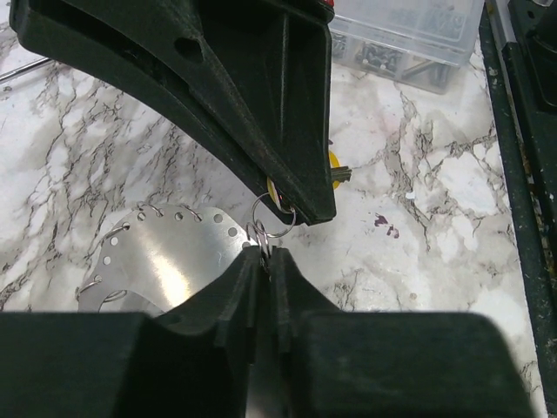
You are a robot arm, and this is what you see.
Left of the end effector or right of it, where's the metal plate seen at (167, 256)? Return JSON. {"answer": "left"}
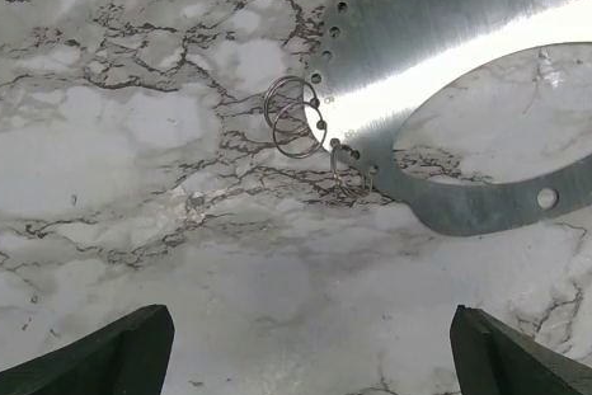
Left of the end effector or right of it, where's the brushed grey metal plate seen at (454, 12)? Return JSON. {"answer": "right"}
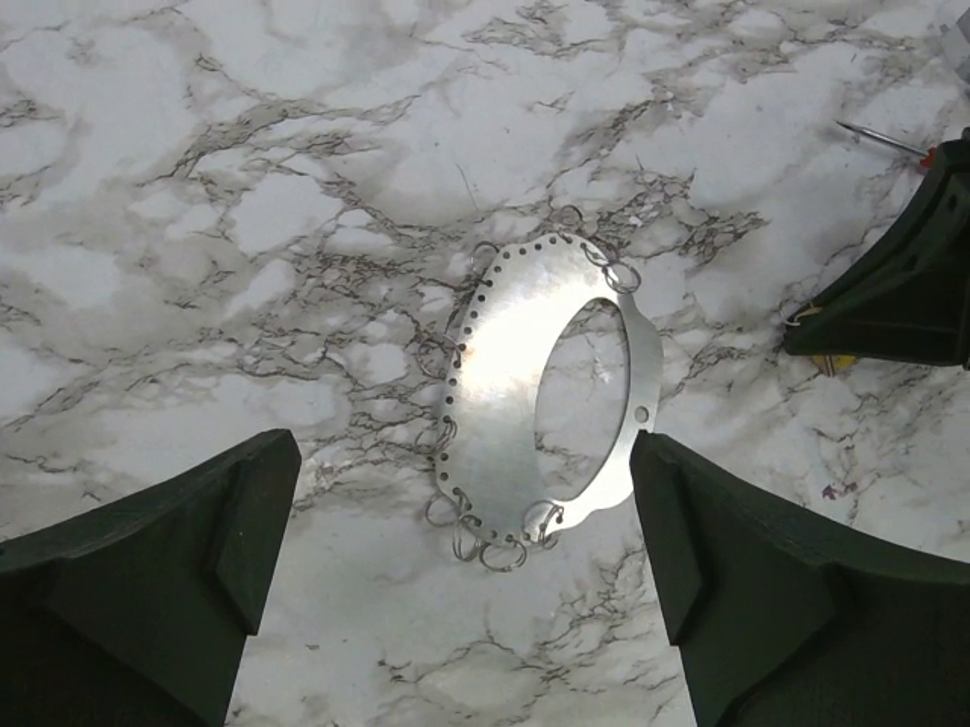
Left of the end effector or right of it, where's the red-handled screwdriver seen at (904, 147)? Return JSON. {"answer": "right"}
